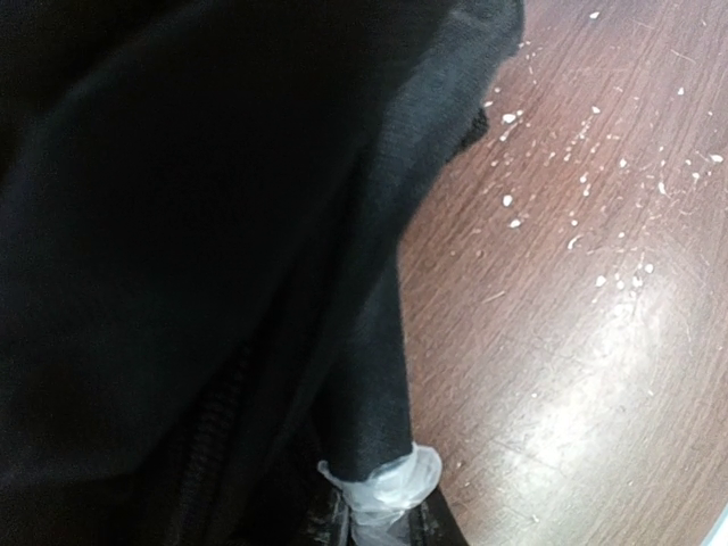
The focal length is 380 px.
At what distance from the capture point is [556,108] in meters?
0.15

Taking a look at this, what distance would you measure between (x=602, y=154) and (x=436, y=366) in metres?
0.12

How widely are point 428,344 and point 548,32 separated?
0.17m

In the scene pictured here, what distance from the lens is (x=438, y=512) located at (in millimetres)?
68

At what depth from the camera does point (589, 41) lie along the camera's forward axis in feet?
0.50

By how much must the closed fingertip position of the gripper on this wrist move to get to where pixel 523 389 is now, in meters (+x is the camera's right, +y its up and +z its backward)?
(0.053, 0.015, -0.034)

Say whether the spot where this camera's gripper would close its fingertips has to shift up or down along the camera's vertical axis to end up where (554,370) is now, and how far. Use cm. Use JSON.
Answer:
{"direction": "up", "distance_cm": 2.2}

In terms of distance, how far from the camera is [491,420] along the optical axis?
0.415 ft

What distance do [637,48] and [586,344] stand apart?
16.6 centimetres

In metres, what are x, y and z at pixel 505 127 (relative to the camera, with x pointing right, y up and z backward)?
(0.056, 0.067, -0.148)

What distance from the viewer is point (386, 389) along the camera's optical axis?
0.251ft

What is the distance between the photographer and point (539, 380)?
0.415ft

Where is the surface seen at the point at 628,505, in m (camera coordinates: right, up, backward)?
(0.100, -0.087, -0.110)

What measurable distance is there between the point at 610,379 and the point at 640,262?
0.05 meters

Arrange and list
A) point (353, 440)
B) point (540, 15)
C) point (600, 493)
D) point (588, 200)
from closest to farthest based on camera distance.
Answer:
1. point (353, 440)
2. point (600, 493)
3. point (588, 200)
4. point (540, 15)

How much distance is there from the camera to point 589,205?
13.6 centimetres

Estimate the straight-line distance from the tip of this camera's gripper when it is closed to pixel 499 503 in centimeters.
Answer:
5.9

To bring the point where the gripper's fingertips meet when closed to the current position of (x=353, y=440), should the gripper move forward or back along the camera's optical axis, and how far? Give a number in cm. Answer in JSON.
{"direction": "back", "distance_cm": 1.9}

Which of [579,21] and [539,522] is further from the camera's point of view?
[579,21]

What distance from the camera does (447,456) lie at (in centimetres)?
12.6

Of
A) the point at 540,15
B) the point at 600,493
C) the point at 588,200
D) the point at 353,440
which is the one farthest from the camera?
the point at 540,15

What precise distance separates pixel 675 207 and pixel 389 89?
137 mm

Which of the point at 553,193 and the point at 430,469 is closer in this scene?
the point at 430,469

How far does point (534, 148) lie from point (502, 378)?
9.4 centimetres

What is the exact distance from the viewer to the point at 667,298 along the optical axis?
12.3cm

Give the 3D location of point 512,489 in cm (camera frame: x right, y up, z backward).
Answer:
(5.1, -7.5, -12.0)

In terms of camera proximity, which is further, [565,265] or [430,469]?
[565,265]
